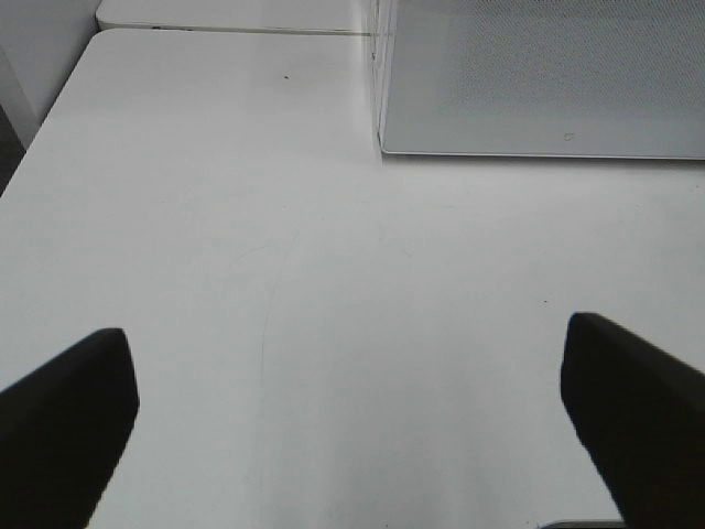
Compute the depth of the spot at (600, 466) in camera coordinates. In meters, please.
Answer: Roughly 0.109 metres from the viewpoint.
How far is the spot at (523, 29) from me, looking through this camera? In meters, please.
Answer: The spot at (523, 29) sits about 0.436 metres away.
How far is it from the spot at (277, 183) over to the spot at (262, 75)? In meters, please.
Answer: Close to 0.187 metres.
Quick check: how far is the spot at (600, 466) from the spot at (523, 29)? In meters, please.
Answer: 0.400 metres or so.
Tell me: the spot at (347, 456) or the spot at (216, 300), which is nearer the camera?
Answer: Closer: the spot at (347, 456)
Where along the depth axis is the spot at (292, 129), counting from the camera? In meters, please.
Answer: Somewhere near 0.572 metres.
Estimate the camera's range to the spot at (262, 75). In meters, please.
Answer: I'd say 0.638 metres.
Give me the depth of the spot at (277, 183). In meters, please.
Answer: 0.516 metres from the camera.
